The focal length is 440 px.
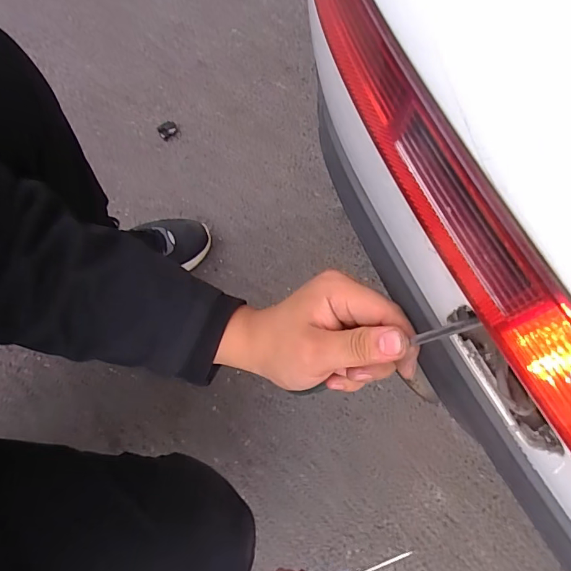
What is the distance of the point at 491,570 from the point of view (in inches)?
25.48

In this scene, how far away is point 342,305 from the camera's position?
28.2 centimetres

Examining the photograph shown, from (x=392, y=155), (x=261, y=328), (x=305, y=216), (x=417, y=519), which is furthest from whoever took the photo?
(x=305, y=216)

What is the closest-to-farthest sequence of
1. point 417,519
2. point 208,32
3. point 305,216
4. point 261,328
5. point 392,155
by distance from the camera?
1. point 392,155
2. point 261,328
3. point 417,519
4. point 305,216
5. point 208,32

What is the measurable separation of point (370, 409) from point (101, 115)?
79.5 centimetres

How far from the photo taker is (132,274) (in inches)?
13.03

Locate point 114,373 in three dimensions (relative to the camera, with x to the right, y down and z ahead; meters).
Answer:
(-0.289, 0.148, 0.742)

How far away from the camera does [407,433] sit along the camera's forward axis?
2.345 ft

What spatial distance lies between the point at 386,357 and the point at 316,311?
5.1cm

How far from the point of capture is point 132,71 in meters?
0.98

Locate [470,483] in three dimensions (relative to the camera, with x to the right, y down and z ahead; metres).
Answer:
(0.289, 0.310, 0.687)

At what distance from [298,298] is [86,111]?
84.3cm

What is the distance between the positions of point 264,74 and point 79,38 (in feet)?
1.46

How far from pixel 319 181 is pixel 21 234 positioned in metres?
0.64

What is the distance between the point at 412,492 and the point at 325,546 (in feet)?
0.51

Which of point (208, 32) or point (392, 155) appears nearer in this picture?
point (392, 155)

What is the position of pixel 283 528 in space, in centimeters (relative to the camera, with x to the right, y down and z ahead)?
(-0.2, 37.1, 66.9)

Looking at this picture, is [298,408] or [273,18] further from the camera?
[273,18]

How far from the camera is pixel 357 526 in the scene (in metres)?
0.67

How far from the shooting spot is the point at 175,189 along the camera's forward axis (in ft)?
2.80

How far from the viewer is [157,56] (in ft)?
3.22

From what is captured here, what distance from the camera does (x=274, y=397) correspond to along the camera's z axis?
0.74 metres
